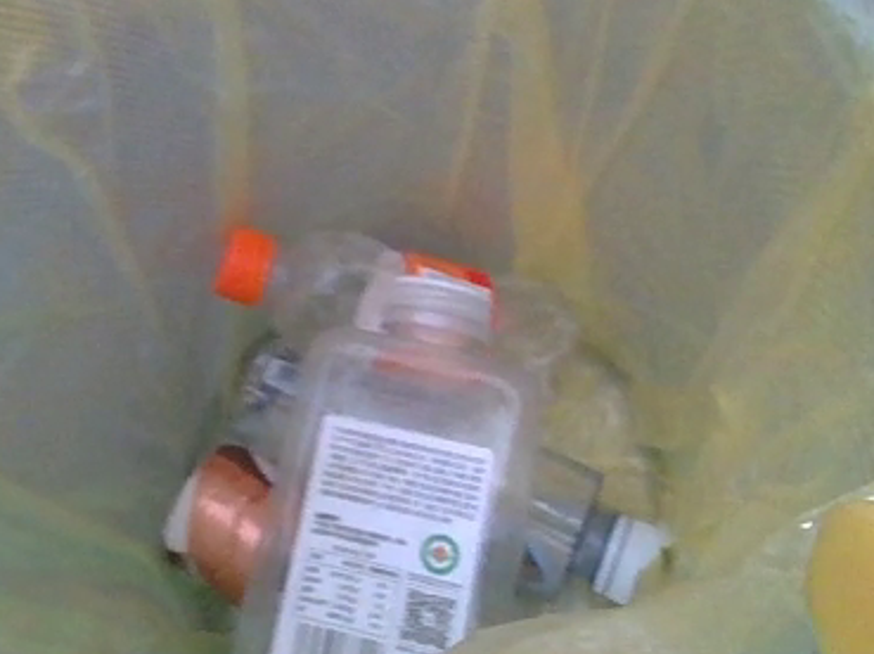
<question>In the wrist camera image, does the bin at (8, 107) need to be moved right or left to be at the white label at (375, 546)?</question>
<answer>right</answer>
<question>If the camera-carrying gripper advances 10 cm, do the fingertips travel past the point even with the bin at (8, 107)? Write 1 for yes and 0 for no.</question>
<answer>0</answer>
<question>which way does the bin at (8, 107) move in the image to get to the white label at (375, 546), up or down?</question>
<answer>down</answer>
